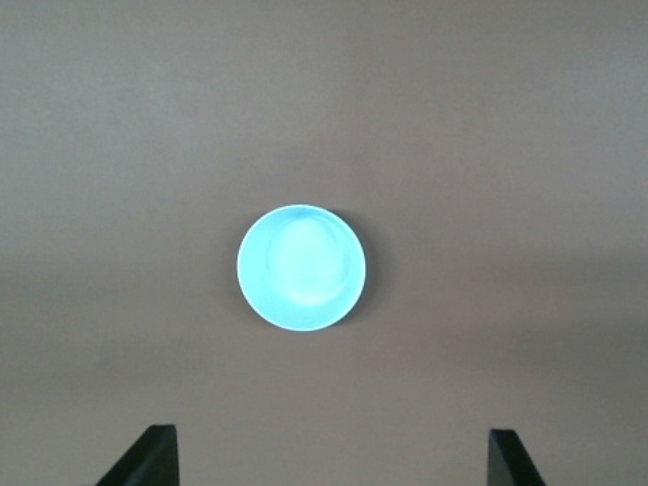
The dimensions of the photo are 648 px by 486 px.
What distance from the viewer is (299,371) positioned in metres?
0.555

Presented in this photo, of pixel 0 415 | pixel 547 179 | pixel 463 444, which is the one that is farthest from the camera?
pixel 0 415

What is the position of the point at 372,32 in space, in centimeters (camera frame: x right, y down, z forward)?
(4.6, -19.8, 49.9)

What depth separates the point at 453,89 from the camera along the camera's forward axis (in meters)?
0.497

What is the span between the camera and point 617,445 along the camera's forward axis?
52.5 cm

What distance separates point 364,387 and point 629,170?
341 mm

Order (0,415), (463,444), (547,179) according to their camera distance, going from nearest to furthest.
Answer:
(547,179)
(463,444)
(0,415)

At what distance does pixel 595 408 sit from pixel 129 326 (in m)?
0.491

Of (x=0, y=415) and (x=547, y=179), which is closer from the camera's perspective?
(x=547, y=179)

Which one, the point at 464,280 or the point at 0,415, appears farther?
the point at 0,415

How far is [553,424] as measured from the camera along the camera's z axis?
1.740ft

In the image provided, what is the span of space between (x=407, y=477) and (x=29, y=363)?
1.376ft

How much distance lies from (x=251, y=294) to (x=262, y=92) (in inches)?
7.64

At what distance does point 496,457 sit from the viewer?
133 mm

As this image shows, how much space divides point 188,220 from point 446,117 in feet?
0.899

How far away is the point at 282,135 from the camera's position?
52.3cm

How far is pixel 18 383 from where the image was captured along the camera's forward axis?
0.594m

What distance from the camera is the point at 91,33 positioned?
20.90 inches

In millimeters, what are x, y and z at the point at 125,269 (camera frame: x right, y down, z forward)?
(-201, 28, 561)

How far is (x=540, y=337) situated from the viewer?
1.705 feet

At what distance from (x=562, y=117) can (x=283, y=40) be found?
0.903 feet

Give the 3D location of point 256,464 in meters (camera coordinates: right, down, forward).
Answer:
(-0.072, 0.239, 0.576)

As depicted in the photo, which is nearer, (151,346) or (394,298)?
(394,298)
